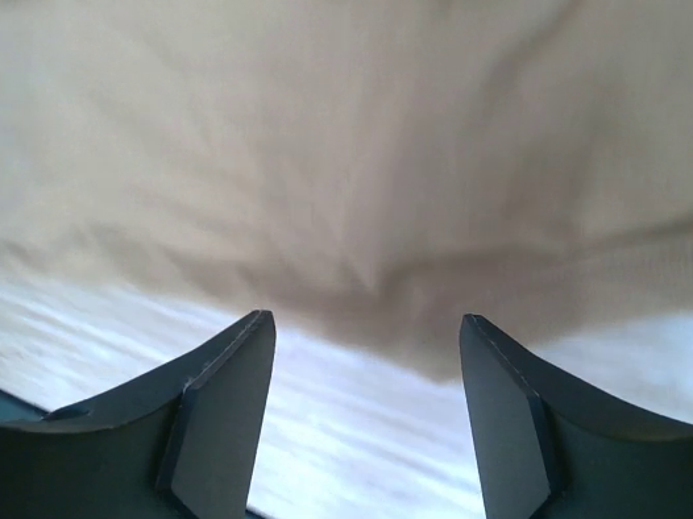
What is the depth value of the surface at (160, 96) in millimeters? Answer: Looks like 216 mm.
Need to know if the surface at (531, 9) is further from the camera than the surface at (71, 303). Answer: no
I want to know how far the surface at (611, 418) is from the camera. In millimeters, please. Answer: Approximately 71 mm.
